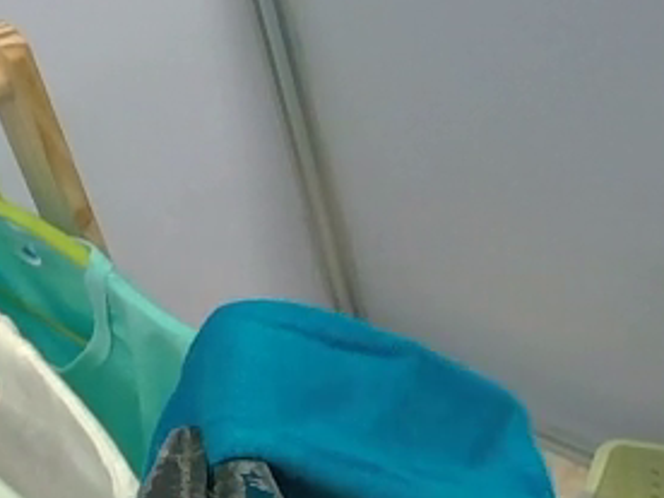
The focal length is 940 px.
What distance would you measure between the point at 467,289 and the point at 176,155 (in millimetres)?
335

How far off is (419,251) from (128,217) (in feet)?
1.029

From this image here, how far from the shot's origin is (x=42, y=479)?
0.541 m

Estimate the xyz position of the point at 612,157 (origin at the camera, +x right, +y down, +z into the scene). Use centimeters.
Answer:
(22.2, -7.1, 79.7)

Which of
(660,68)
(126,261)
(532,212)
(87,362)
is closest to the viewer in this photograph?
(87,362)

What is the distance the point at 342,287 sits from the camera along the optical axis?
3.830 feet

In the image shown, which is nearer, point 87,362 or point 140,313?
point 140,313

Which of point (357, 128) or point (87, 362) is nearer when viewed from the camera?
point (87, 362)

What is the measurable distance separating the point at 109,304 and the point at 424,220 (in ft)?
1.775

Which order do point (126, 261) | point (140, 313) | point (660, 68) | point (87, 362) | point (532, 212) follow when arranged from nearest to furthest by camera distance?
point (140, 313), point (87, 362), point (660, 68), point (532, 212), point (126, 261)

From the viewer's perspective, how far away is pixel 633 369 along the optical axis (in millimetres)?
895

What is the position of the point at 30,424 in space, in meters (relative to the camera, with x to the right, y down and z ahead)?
(-0.176, 0.102, 0.527)

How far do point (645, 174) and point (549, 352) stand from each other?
0.248 metres

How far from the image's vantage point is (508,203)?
904 mm

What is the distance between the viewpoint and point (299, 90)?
1042mm

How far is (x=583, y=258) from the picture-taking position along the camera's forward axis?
875mm

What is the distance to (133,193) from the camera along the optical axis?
3.115 ft

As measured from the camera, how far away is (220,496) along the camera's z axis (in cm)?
11.1

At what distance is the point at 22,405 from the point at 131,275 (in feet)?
1.500

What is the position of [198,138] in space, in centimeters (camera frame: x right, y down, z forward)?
(-14.1, -11.5, 99.0)

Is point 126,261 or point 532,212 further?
point 126,261

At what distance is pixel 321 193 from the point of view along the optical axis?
1101 mm

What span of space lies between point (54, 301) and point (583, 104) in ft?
1.468
